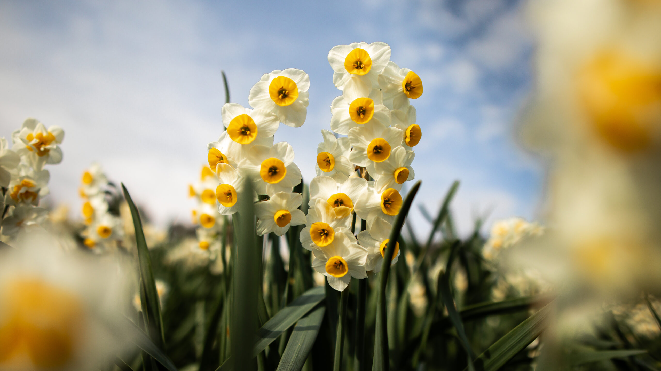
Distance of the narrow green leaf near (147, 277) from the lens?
23.2 centimetres.

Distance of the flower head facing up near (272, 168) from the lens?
18.5 centimetres.

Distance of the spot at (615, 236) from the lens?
7.3 centimetres.

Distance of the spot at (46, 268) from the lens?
9.6 centimetres.

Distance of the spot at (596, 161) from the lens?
7.2 centimetres.

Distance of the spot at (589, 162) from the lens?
7.3 centimetres.

